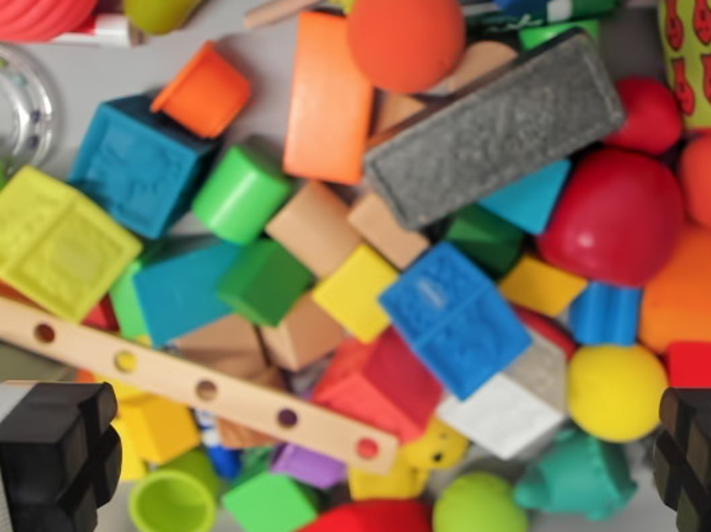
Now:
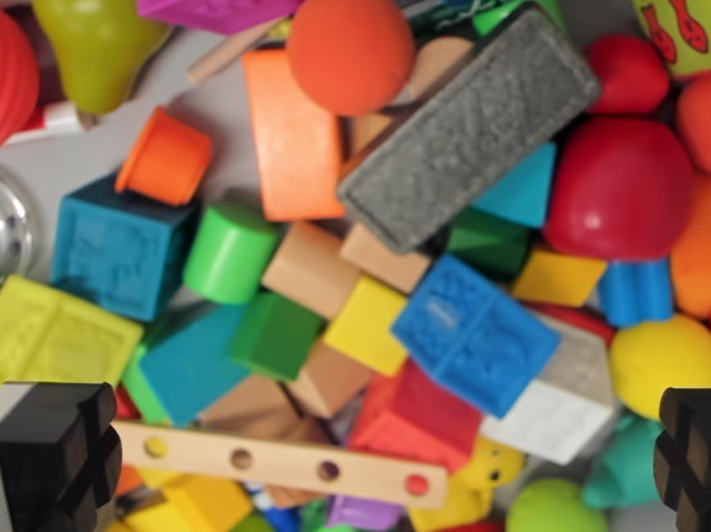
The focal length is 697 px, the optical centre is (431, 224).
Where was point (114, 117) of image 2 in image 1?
[162, 41]
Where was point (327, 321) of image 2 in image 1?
[317, 279]
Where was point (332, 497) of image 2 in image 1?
[283, 445]
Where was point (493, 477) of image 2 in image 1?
[436, 458]
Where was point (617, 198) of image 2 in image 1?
[614, 223]
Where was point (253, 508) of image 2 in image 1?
[199, 442]
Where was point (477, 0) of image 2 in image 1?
[527, 16]
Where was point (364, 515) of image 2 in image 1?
[308, 468]
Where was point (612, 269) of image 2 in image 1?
[590, 289]
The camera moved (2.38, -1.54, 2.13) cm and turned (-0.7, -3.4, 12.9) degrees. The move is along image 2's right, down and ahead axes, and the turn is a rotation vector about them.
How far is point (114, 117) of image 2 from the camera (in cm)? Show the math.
In image 1: (162, 41)
Lens distortion: small
Without the rotation = (162, 41) rotated by (0.7, 3.4, -12.9) degrees = (174, 95)
Disparity in x = 174 - 114 = 60 px
Pixels from centre = 174 - 431 = -257 px
Depth = (focal length * move right - pixels from centre * move ahead) / disparity = (697 * 2.38 - (-257) * 2.13) / 60 = (1658.86 - (-547.41)) / 60 = 2206.27 / 60 = 36.8 cm
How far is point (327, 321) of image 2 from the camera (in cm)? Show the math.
In image 1: (317, 279)
Lens distortion: small
Without the rotation = (317, 279) rotated by (0.7, 3.4, -12.9) degrees = (373, 289)
Disparity in x = 373 - 327 = 46 px
Pixels from centre = 373 - 431 = -58 px
Depth = (focal length * move right - pixels from centre * move ahead) / disparity = (697 * 2.38 - (-58) * 2.13) / 46 = (1658.86 - (-123.54)) / 46 = 1782.4 / 46 = 38.7 cm
